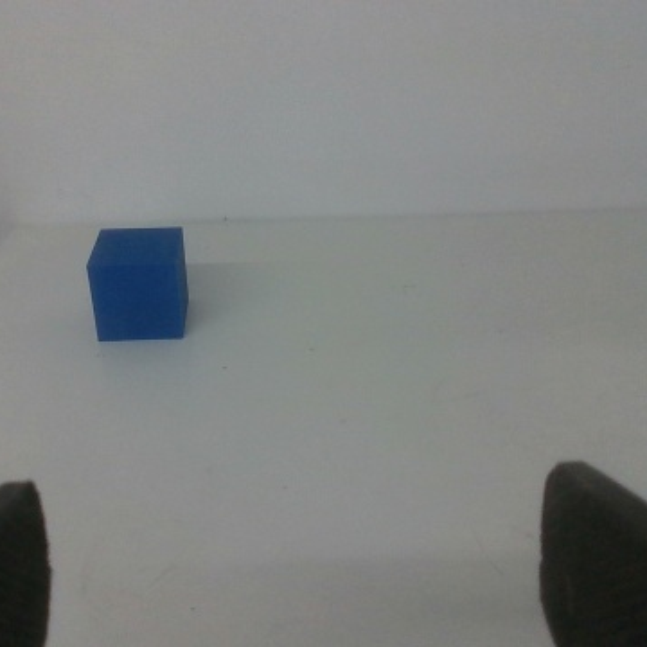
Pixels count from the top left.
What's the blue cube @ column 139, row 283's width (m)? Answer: 0.055 m.
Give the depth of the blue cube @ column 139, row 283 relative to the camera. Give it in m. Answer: 0.472 m.
